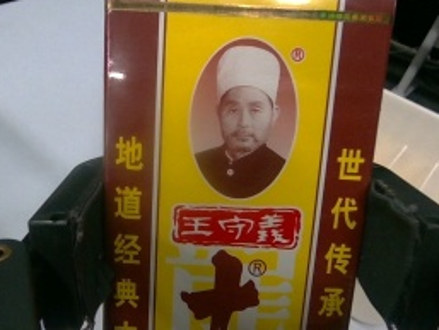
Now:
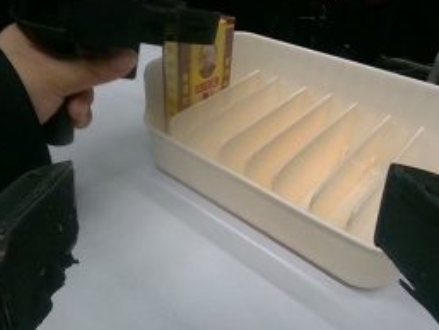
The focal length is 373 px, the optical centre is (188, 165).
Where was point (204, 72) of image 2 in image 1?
hidden
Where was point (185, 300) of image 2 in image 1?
hidden
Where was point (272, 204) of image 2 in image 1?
hidden
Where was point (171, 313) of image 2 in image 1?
out of view
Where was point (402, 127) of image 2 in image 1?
[416, 158]
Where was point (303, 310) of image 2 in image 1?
out of view
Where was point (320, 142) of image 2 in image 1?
hidden
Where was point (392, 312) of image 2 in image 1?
out of view
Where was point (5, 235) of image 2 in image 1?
on the gripper
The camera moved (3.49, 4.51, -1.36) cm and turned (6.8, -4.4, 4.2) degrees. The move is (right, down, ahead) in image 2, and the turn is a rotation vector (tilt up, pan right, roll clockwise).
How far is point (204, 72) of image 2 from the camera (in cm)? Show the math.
Match in image 1: hidden, so can't triangulate
Depth ≈ 30.8 cm
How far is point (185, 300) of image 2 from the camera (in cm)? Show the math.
Match in image 1: hidden, so can't triangulate
Depth ≈ 24.2 cm
